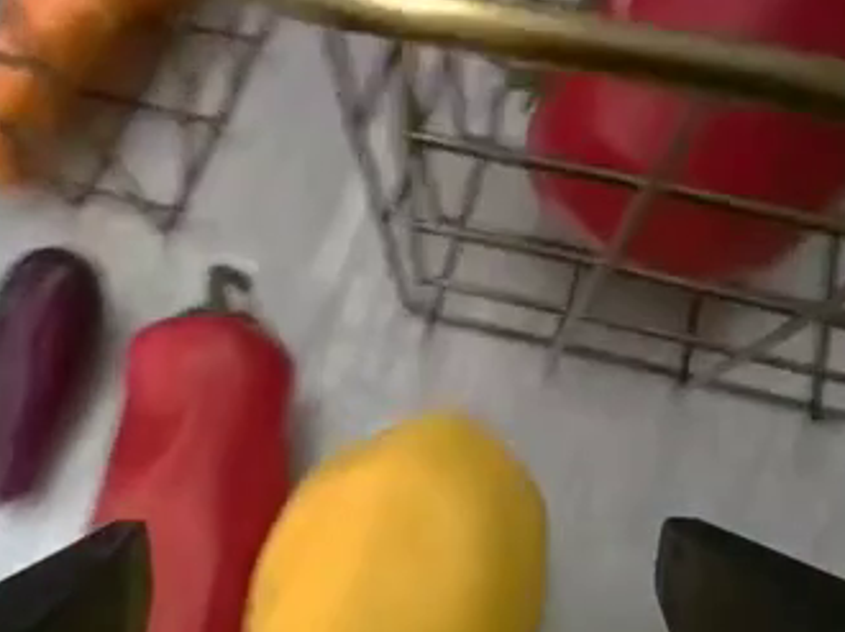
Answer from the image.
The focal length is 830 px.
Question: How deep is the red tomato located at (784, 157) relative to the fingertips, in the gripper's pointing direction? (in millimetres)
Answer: about 49 millimetres

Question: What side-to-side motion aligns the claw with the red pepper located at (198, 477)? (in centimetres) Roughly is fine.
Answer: 3 centimetres left

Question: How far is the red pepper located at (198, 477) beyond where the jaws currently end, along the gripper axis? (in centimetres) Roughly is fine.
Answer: about 4 centimetres

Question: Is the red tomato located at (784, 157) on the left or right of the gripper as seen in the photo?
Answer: right

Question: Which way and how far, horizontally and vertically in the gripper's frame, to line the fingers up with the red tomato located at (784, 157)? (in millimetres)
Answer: 66 millimetres right and 49 millimetres up

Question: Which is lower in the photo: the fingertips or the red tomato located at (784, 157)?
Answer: the fingertips

